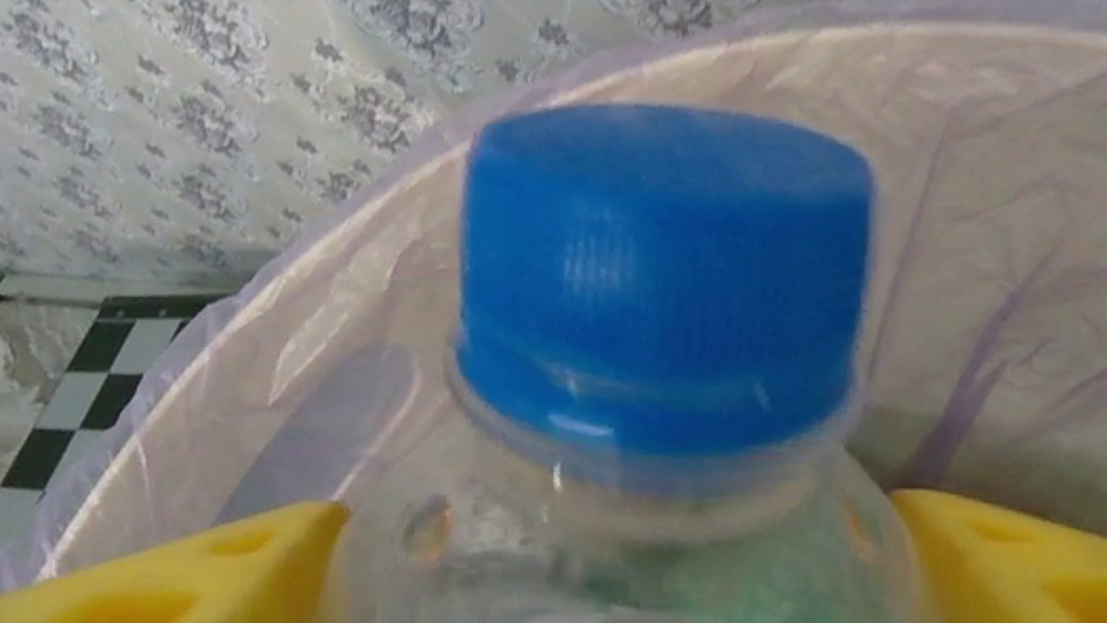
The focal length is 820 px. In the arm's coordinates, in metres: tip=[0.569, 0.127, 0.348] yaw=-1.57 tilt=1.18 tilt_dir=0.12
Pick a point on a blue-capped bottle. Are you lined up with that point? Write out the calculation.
Blue-capped bottle: pixel (642, 539)
Going straight down, the gripper lands at: (620, 537)
Offset right in the image ≈ 0.009 m
Offset up in the image ≈ -0.011 m
Image right, in the arm's axes = (cos(yaw), sin(yaw)) = (cos(-1.57), sin(-1.57)) = (0.001, -1.000)
Image up, in the arm's axes = (-sin(yaw), cos(yaw)) = (1.000, 0.001)
Move = offset right × image right + offset up × image up = 0.009 × (0.001, -1.000) + (-0.011) × (1.000, 0.001) = (-0.011, -0.009) m
Target = tip + move = (0.569, 0.127) + (-0.011, -0.009) = (0.558, 0.118) m
Length of the move = √((-0.011)² + (-0.009)²) = 0.014 m
Lined up (within 0.02 m)? 0.014 < 0.02, so yes
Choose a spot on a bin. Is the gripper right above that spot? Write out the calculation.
Bin: pixel (1025, 110)
Going straight down, the gripper lands at: (620, 537)
Offset right in the image ≈ 0.073 m
Offset up in the image ≈ 0.083 m
Image right, in the arm's axes = (cos(yaw), sin(yaw)) = (cos(-1.57), sin(-1.57)) = (0.001, -1.000)
Image up, in the arm's axes = (-sin(yaw), cos(yaw)) = (1.000, 0.001)
Move = offset right × image right + offset up × image up = 0.073 × (0.001, -1.000) + 0.083 × (1.000, 0.001) = (0.083, -0.073) m
Target = tip + move = (0.569, 0.127) + (0.083, -0.073) = (0.652, 0.054) m
Length of the move = √(0.083² + (-0.073)²) = 0.111 m
Lined up (within 0.02 m)? 0.111 ≥ 0.02, so no
